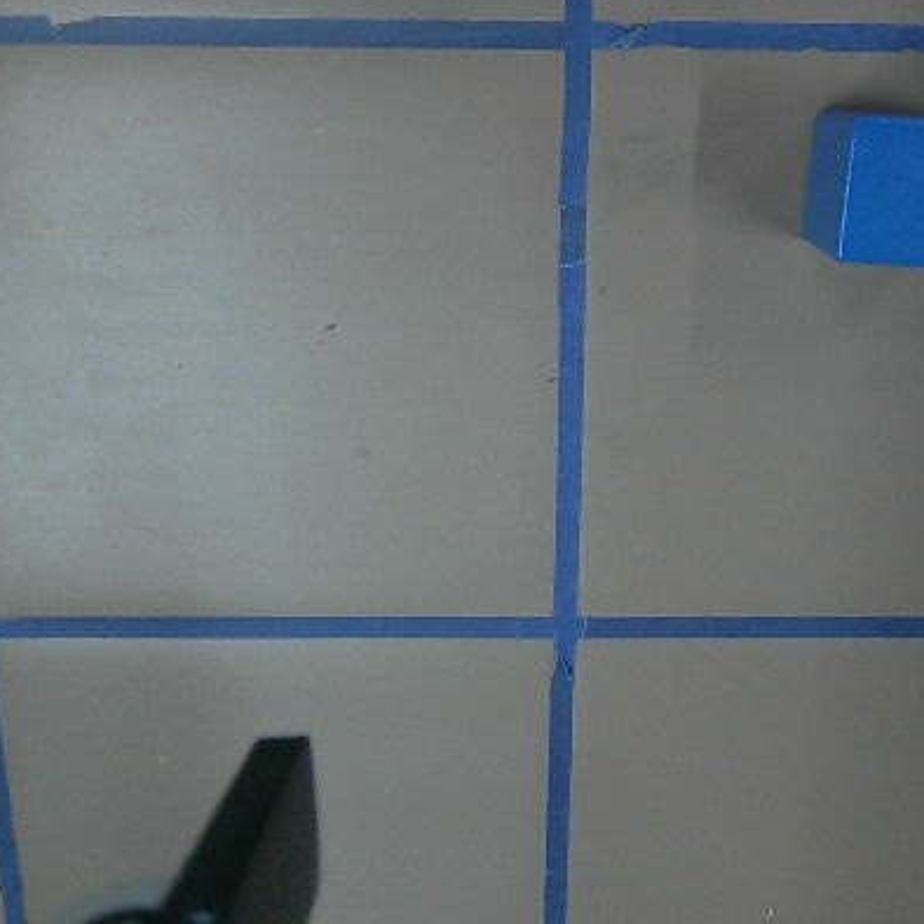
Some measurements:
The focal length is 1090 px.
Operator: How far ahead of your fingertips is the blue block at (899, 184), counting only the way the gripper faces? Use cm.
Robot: 21.9
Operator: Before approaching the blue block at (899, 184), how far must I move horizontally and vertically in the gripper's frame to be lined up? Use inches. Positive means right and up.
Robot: (4.0, 3.7)
